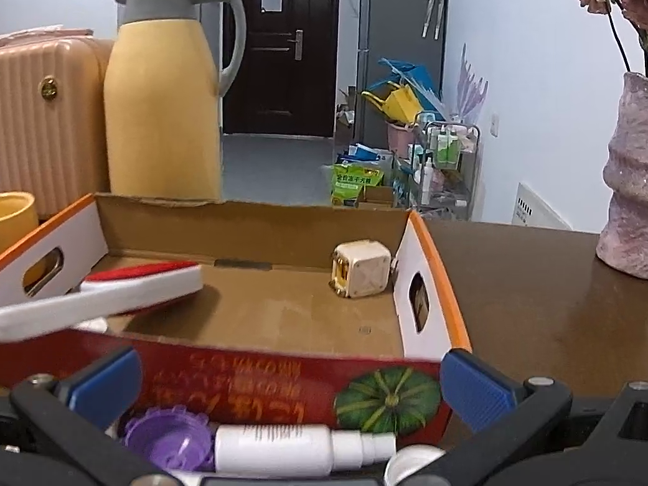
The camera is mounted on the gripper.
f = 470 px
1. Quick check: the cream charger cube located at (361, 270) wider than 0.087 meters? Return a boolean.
False
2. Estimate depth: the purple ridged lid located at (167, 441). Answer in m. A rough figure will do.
0.24 meters.
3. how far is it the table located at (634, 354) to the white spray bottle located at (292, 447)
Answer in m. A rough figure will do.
0.32 meters.
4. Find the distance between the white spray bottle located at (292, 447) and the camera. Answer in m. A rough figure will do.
0.22 meters.
